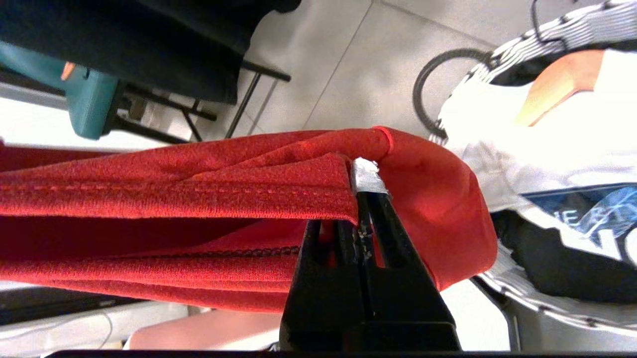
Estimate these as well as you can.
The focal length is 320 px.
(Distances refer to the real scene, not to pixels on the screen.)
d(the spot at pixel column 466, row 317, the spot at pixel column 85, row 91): 115 cm
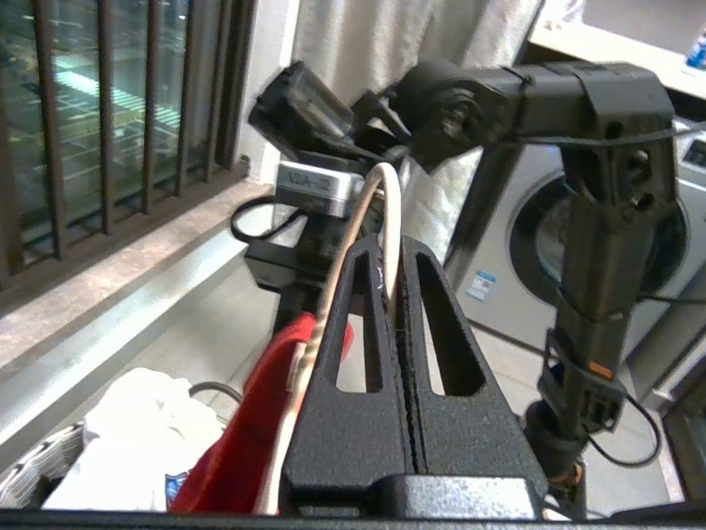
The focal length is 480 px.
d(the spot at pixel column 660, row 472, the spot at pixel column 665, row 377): 27 cm
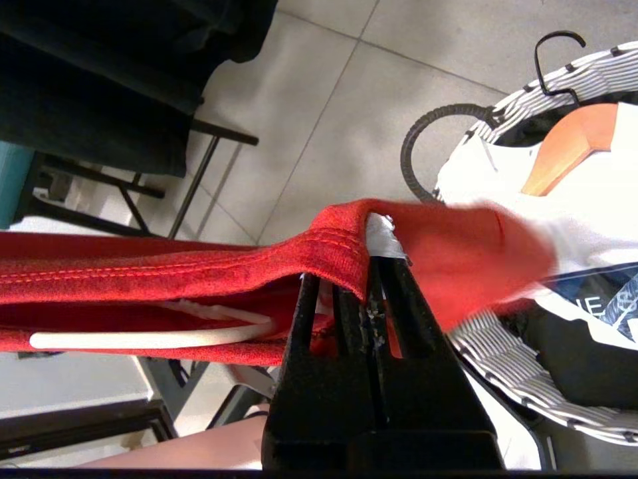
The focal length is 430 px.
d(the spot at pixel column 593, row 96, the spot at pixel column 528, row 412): 37 cm
